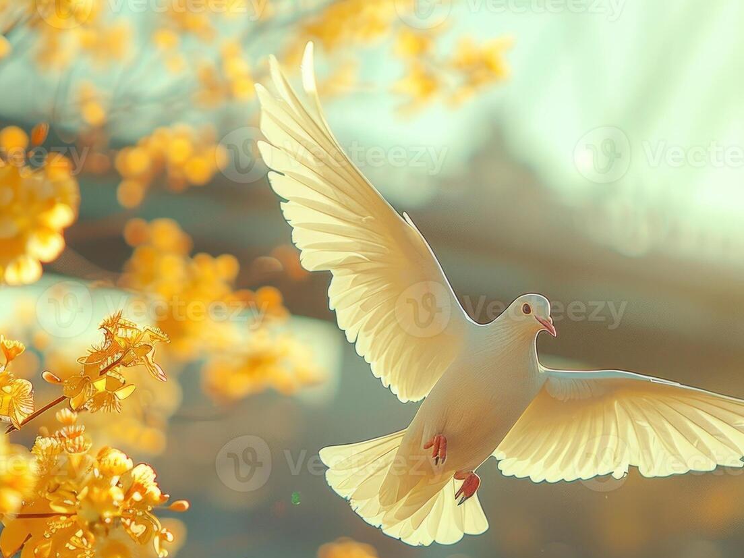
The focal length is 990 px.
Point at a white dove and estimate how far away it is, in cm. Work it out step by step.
Position in the image: (479, 361)
Endpoints: (262, 154), (738, 465)
Size in the image = sqrt((738 - 262)**2 + (465 - 154)**2) = 569 px
Real size ~ 43.5 cm
Depth = focal length * real size / size in the image = 990 * 43.5 / 569 = 75.7 cm
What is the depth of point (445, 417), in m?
0.731
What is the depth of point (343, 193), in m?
0.712
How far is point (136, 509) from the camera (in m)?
0.578
